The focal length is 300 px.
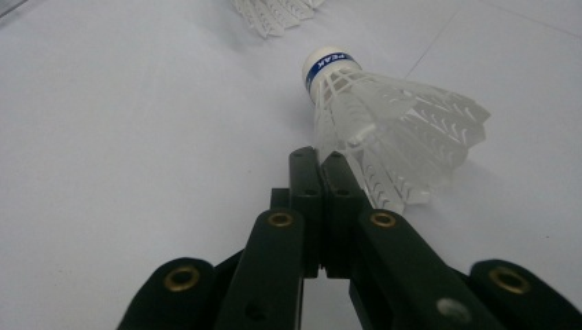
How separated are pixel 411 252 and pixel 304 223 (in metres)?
0.02

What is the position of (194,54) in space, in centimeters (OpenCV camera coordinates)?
(-5.9, -6.8, 18.3)

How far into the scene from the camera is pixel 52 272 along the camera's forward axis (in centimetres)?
13.2

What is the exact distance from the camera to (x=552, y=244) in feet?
0.41

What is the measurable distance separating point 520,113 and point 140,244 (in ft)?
0.65

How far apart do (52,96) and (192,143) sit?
0.10 m

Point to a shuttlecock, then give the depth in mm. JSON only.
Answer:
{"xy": [383, 135], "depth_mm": 122}

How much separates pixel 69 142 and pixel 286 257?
16.0 centimetres

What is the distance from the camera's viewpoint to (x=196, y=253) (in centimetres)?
13.2

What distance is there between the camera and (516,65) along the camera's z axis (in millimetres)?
164

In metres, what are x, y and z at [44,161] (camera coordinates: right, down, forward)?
(-0.131, -0.002, 0.158)

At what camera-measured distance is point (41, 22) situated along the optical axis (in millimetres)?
204

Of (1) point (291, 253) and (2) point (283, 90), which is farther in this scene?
(2) point (283, 90)

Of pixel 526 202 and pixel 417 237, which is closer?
pixel 417 237

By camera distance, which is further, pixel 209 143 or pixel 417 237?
pixel 209 143

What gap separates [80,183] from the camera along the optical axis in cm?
15.1

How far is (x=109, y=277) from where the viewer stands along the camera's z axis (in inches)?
5.12

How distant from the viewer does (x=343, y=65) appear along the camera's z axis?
127mm
